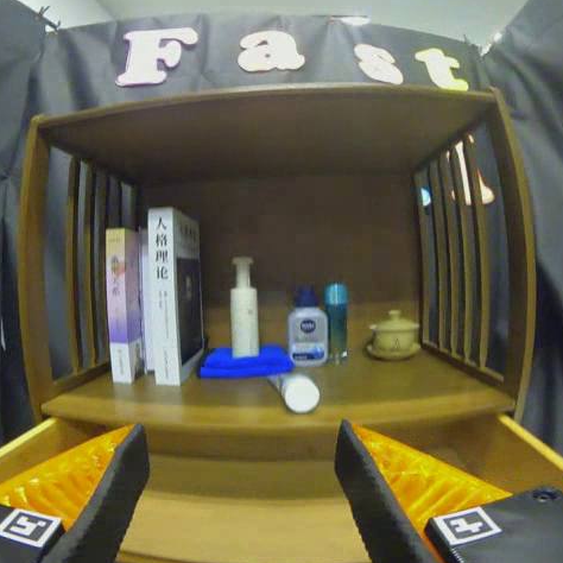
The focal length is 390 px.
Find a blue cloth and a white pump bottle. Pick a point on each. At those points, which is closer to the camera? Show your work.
Blue cloth: at (229, 366), depth ~ 53.8 cm
White pump bottle: at (245, 308), depth ~ 60.6 cm
Comparison: 53.8 < 60.6
Closer to the camera: blue cloth
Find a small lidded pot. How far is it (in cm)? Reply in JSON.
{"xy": [394, 335], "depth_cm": 56.7}
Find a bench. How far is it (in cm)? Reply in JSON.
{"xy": [381, 405], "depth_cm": 38.4}
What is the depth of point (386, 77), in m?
1.357
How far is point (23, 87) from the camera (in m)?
1.016
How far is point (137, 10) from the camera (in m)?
2.239
